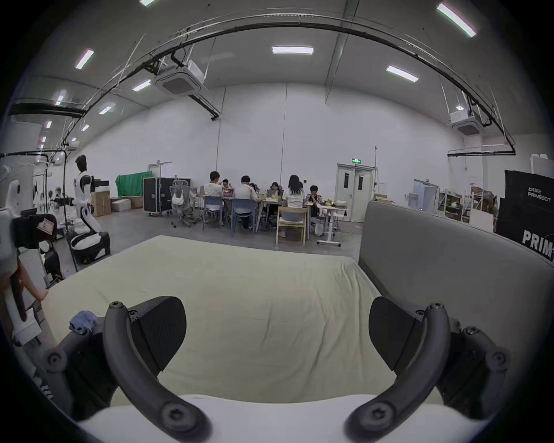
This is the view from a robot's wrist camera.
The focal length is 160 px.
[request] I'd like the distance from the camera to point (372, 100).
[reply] 16.0 feet
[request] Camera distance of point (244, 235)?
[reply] 11.5 feet
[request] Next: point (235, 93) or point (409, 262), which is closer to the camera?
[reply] point (409, 262)
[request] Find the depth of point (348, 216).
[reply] 20.1 feet
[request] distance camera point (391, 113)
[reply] 16.0 feet
